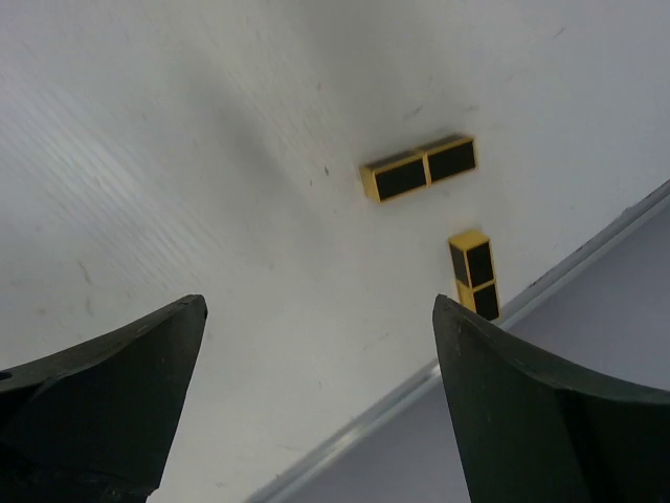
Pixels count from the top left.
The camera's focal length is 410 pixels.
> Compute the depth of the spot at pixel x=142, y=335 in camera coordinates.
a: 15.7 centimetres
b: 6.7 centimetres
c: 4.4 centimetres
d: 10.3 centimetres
d
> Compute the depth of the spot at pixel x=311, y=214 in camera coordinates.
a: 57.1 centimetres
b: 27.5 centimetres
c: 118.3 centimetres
b
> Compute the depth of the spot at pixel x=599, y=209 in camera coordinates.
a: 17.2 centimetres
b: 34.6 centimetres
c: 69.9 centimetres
b
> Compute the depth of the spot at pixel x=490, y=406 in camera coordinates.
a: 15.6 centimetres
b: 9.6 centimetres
b
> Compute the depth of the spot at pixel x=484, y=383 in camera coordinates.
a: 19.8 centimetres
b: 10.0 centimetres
b
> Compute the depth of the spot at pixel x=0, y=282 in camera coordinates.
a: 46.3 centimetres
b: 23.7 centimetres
b
